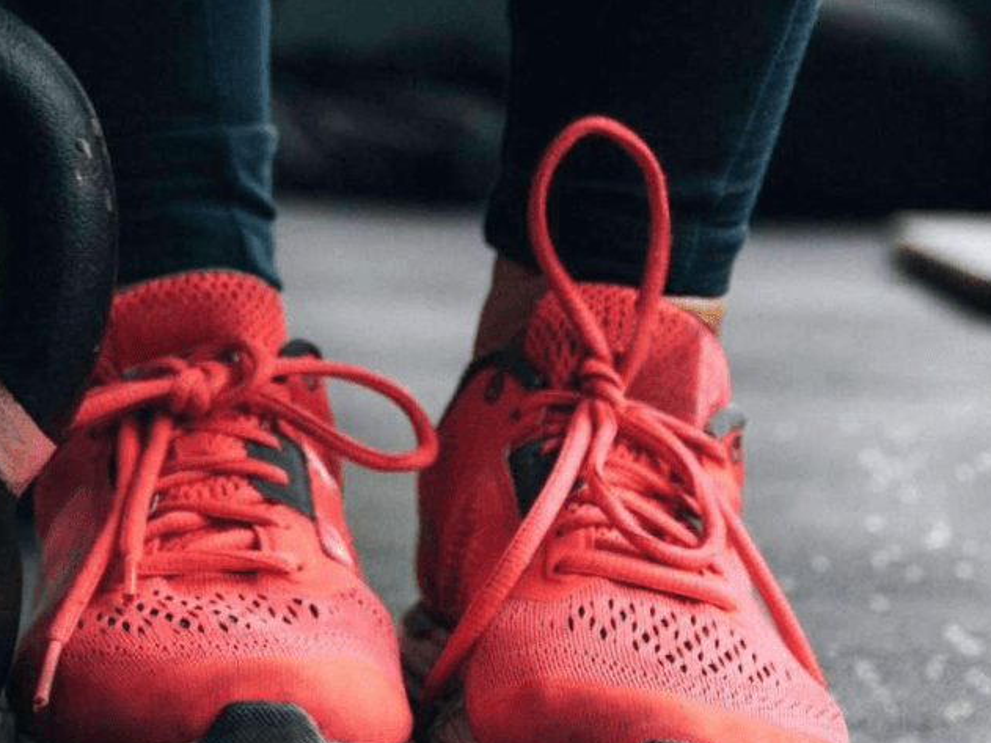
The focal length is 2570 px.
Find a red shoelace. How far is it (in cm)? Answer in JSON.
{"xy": [616, 456], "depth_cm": 77.8}
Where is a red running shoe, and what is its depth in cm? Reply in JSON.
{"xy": [611, 580], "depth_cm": 74.5}
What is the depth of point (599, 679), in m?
0.708
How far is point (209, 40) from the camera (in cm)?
80.6
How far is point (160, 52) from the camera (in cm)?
80.2
